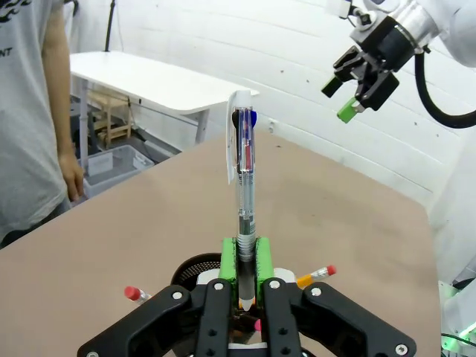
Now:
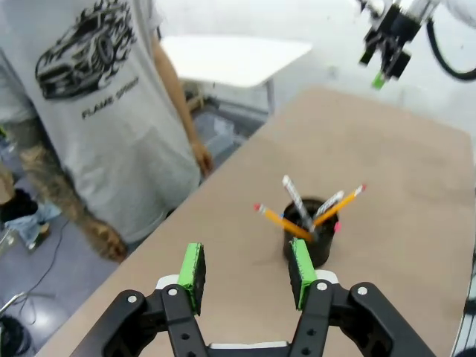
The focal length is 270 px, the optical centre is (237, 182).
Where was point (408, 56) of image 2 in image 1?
[397, 82]
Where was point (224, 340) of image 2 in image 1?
out of view
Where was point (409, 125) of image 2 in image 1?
[358, 186]
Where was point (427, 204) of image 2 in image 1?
[382, 282]
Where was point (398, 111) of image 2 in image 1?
[345, 170]
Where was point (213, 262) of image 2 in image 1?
[58, 324]
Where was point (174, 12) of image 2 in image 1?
[131, 30]
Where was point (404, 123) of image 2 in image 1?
[352, 183]
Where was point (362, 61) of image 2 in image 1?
[324, 92]
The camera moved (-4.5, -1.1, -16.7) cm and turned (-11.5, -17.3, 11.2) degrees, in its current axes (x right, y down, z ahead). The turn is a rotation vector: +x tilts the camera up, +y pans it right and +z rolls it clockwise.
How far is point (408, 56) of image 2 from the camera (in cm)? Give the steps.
Same point in image 1: (397, 82)
Lens distortion: too large to triangulate
Depth ≈ 36.4 cm
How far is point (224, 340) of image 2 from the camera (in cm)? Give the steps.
Same point in image 1: out of view, so can't triangulate
Depth ≈ 35.2 cm
